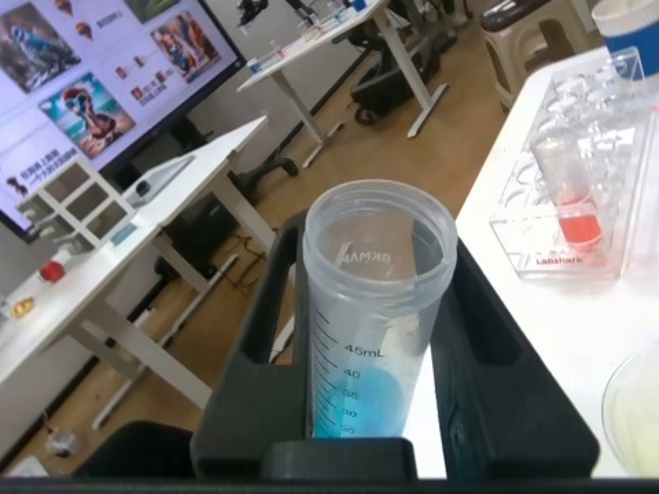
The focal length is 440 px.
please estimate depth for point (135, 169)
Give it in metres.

2.841m

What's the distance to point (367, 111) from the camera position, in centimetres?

327.2cm

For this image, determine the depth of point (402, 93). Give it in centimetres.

295.5cm

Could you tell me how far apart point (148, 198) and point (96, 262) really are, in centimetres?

36.7cm

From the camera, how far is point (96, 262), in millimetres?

1470mm

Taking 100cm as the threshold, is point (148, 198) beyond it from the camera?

yes

